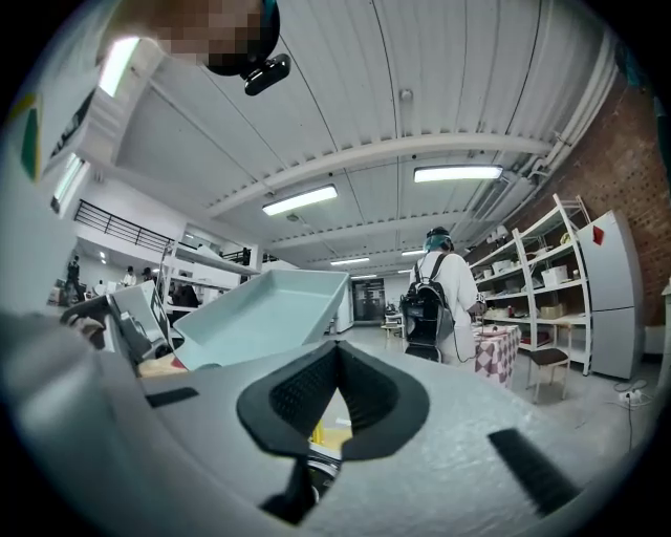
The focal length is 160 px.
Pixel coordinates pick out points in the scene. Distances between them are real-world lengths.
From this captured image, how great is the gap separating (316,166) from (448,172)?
1.68 m

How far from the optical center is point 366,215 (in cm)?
334.4

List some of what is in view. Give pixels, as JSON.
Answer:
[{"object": "pan", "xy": [262, 308]}, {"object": "backpack", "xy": [440, 295]}]

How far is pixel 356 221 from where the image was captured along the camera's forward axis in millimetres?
3592

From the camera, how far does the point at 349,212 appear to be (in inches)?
126.35

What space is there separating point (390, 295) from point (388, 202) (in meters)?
3.66

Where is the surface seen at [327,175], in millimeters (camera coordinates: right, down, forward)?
(-167, -1334, 2217)

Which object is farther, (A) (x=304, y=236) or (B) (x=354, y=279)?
(B) (x=354, y=279)

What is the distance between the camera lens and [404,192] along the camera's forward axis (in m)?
2.58

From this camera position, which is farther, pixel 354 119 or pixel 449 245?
pixel 354 119

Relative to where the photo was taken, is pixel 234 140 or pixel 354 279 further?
pixel 354 279

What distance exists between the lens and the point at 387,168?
2.08 m

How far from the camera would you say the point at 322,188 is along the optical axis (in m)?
1.97

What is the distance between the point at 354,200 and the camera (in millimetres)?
2841

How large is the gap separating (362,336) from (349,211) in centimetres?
391.2

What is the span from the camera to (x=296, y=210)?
3.05 m

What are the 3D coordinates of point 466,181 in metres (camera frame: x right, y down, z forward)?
(2.233, -1.428, 2.139)

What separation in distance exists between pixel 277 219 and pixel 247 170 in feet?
4.59
